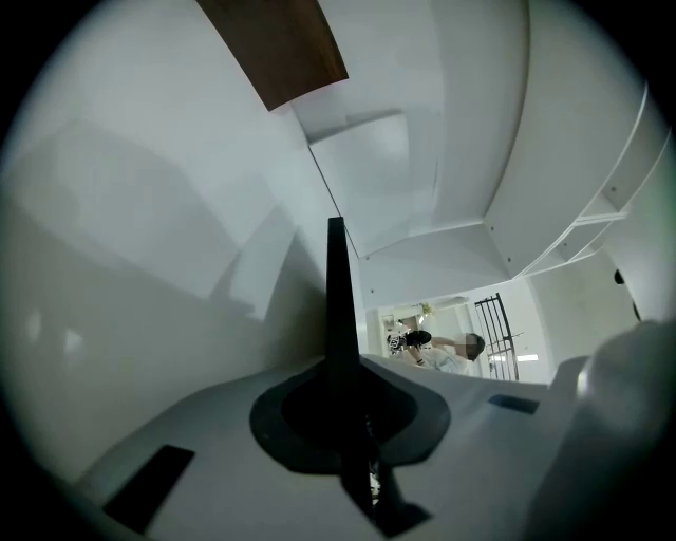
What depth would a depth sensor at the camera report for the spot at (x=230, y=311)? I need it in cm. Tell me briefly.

Its depth is about 7.6 centimetres.

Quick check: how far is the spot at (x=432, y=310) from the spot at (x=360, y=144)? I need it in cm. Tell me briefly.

I'd say 130.6 centimetres.

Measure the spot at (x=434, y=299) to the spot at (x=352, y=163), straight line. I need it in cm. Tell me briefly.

Somewhere around 44.0 centimetres.

